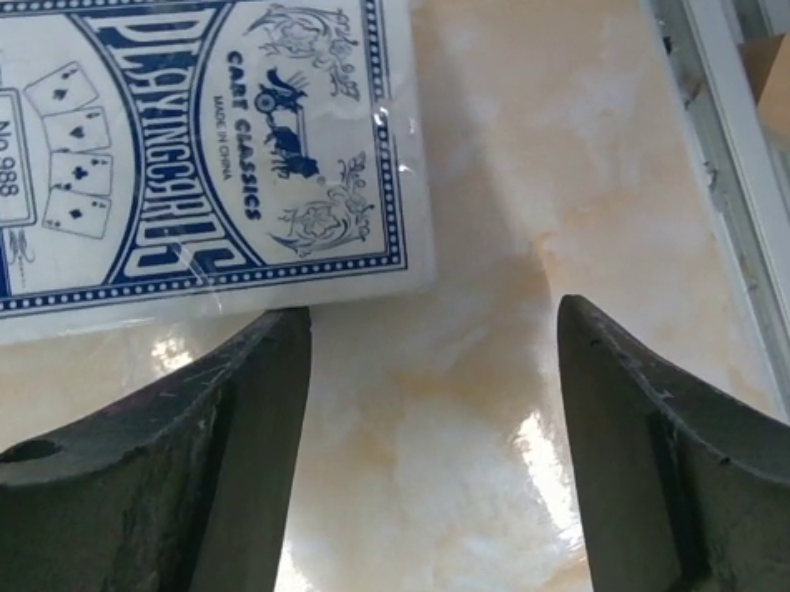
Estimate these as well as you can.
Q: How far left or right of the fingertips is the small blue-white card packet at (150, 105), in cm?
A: About 4.7 cm to the left, I think.
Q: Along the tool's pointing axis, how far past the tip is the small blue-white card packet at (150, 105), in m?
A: The small blue-white card packet at (150, 105): 0.011 m.
